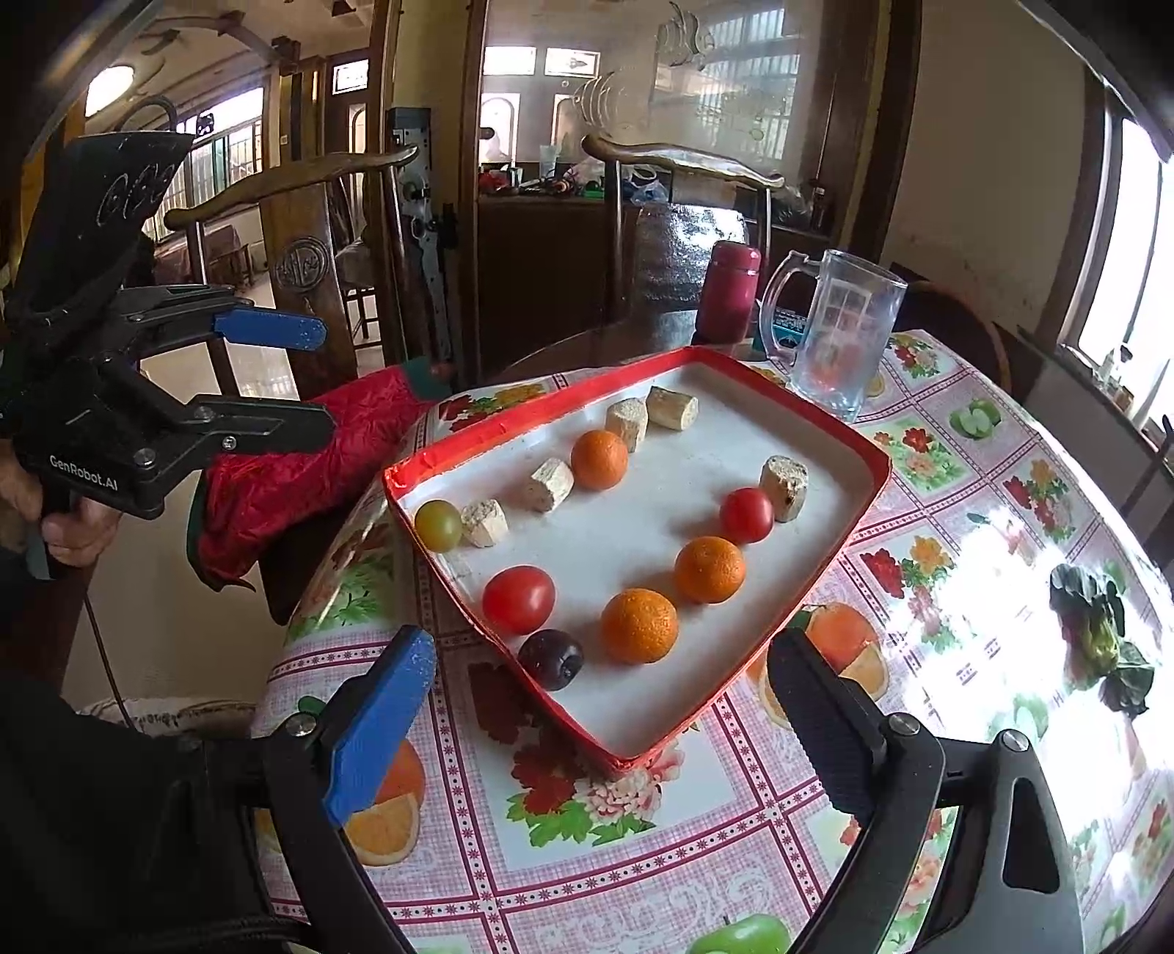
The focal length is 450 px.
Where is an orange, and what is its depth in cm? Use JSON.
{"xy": [711, 568], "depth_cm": 21.1}
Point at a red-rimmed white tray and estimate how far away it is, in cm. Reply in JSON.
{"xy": [609, 541], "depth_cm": 25.4}
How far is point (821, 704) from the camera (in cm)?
7.9
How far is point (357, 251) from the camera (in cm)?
149.7
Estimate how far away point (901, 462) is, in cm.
34.7
